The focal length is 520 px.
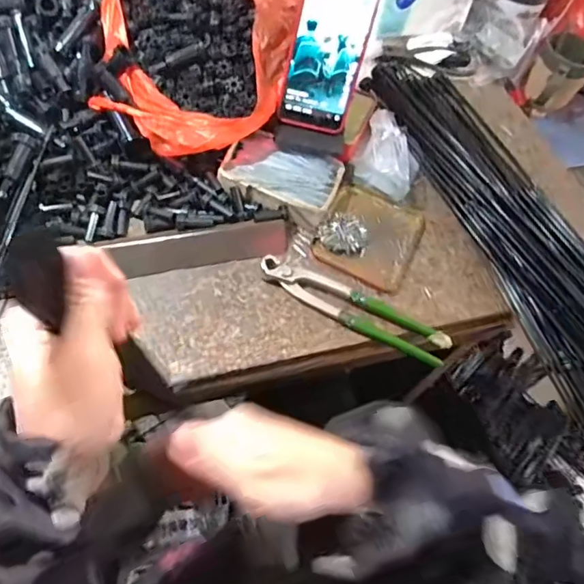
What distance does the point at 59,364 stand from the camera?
0.236 m

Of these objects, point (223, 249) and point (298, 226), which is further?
point (223, 249)

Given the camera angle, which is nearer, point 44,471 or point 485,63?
point 44,471

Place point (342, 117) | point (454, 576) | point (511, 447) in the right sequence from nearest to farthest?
point (454, 576) < point (342, 117) < point (511, 447)

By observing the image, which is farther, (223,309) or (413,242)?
(413,242)

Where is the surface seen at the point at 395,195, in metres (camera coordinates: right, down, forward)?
(0.120, -0.115, 0.607)

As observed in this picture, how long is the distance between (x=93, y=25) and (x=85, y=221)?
0.742 ft

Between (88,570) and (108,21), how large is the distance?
20.21 inches

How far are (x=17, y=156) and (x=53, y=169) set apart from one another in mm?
37

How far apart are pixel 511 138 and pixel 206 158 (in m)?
0.445

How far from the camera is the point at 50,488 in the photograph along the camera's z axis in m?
0.233

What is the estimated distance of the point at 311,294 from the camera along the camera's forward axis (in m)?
0.537

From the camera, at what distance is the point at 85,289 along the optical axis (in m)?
0.246

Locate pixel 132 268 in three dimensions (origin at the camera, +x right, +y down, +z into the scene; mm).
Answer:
(-234, -35, 735)

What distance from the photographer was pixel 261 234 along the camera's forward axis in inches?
31.08

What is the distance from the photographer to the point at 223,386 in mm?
479

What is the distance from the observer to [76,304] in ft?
0.798

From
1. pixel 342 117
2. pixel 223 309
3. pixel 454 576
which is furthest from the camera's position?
pixel 342 117

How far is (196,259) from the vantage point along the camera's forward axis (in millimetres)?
768

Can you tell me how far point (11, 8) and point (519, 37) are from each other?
2.335 ft

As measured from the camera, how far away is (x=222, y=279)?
53.0cm

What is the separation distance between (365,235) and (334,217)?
0.039 meters

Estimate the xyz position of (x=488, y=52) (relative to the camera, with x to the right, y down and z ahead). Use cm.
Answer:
(29.7, -36.5, 78.0)
